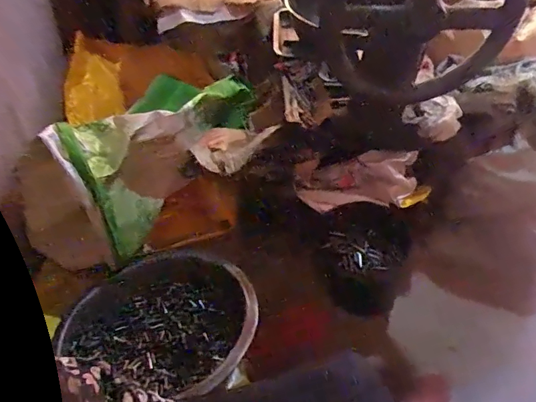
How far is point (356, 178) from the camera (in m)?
1.06
